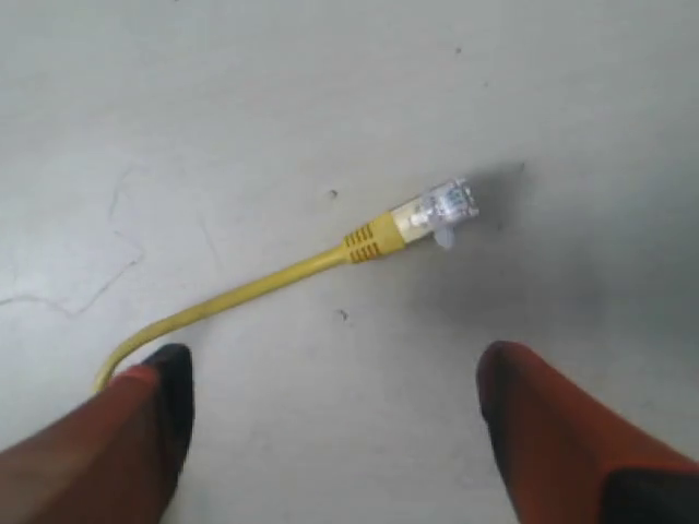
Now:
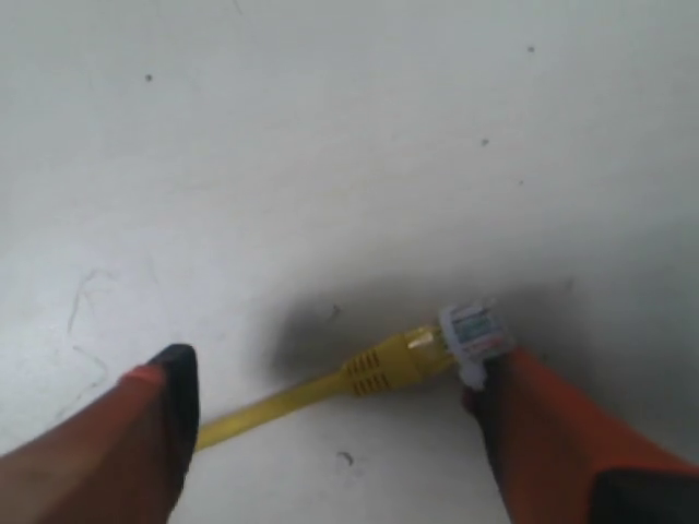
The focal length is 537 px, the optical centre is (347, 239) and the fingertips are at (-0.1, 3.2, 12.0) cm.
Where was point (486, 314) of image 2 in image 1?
[456, 190]
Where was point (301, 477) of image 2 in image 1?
[305, 332]
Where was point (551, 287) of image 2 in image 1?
[508, 168]
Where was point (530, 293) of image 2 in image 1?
[491, 173]
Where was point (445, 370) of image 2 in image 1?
[424, 236]
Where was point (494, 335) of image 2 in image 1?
[462, 206]
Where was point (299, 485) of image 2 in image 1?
[303, 338]
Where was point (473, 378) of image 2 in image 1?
[445, 239]
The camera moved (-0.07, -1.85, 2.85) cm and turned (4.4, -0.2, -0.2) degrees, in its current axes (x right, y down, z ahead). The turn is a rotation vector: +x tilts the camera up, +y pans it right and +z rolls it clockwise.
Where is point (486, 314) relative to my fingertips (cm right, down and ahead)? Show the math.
Same point in image 1: (456, 190)
Lens distortion: small
With the camera's turn undone = (456, 190) rotated by (-4.4, 0.2, 0.2) degrees = (458, 232)
Disparity in y = 232 - 314 = -82 px
Pixels from centre = 232 - 239 = -7 px
Depth = (focal length * move down - pixels from centre * move ahead) / disparity = (537 * (-1.85) - (-7) * 2.85) / (-82) = (-993.45 - (-19.95)) / (-82) = -973.5 / (-82) = 11.9 cm
Right of the camera = (x - centre x) * depth / focal length = (486 - 347) * 11.9 / 537 = 3.1 cm
Down from the camera = (y - centre y) * depth / focal length = (314 - 239) * 11.9 / 537 = 1.7 cm
From the fingertips = (right, down, depth) - fingertips = (3.1, 1.7, 11.9) - (-0.1, 3.2, 12.0) = (3.2, -1.5, -0.1) cm
Would closing now pinch that exact spot? maybe
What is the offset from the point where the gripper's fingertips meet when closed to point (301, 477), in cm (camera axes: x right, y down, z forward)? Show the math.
Same point in image 1: (305, 332)
Lens distortion: small
With the camera's turn undone = (305, 332) rotated by (-4.4, 0.2, 0.2) degrees = (306, 375)
Disparity in y = 375 - 477 = -102 px
Pixels from centre = 375 - 239 = 136 px
Depth = (focal length * move down - pixels from centre * move ahead) / disparity = (537 * (-1.85) - 136 * 2.85) / (-102) = (-993.45 - 387.6) / (-102) = -1381.05 / (-102) = 13.5 cm
Right of the camera = (x - centre x) * depth / focal length = (301 - 347) * 13.5 / 537 = -1.2 cm
Down from the camera = (y - centre y) * depth / focal length = (477 - 239) * 13.5 / 537 = 6.0 cm
From the fingertips = (right, down, depth) - fingertips = (-1.2, 6.0, 13.5) - (-0.1, 3.2, 12.0) = (-1.1, 2.8, 1.5) cm
Would closing now pinch that exact spot? no
